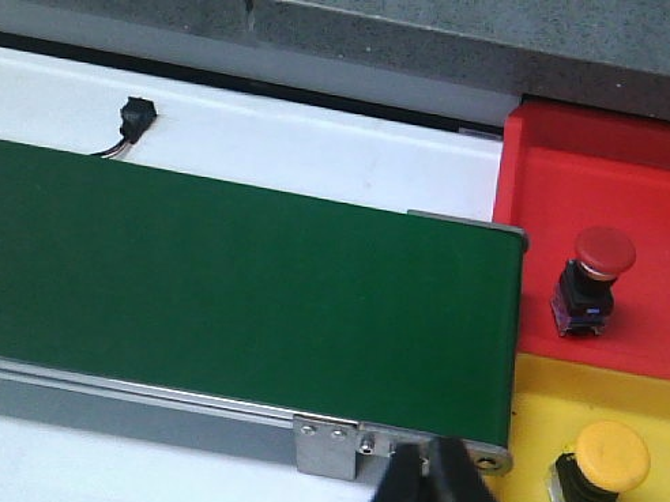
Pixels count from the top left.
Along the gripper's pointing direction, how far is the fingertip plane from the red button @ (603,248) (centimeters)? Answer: 30.2 cm
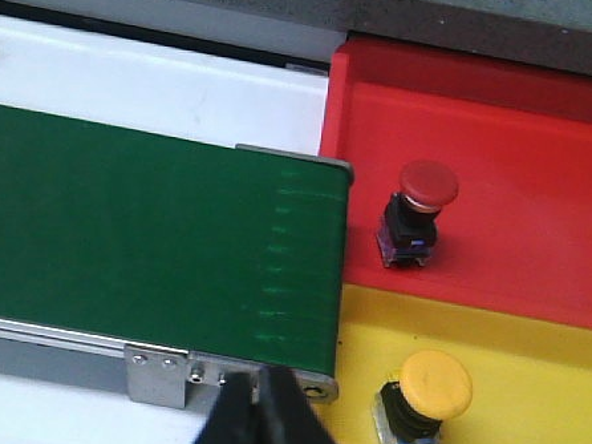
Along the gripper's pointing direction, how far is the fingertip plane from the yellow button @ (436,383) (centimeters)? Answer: 19.1 cm
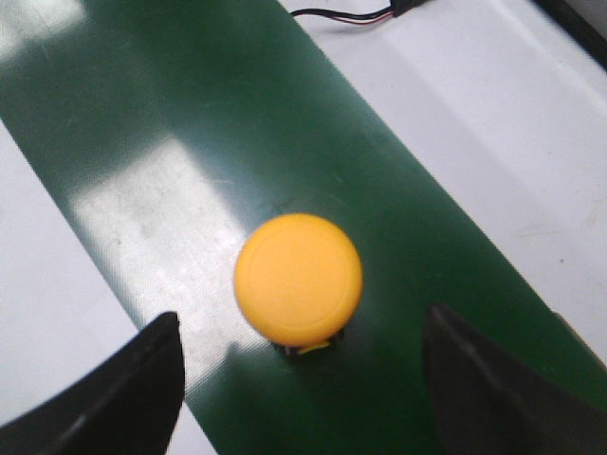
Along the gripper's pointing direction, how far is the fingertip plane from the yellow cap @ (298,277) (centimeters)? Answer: 2.9 cm
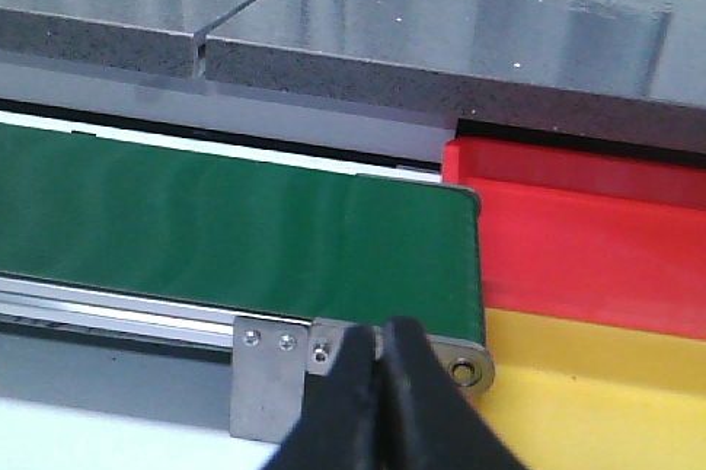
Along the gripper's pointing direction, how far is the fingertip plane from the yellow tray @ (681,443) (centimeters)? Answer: 19.6 cm
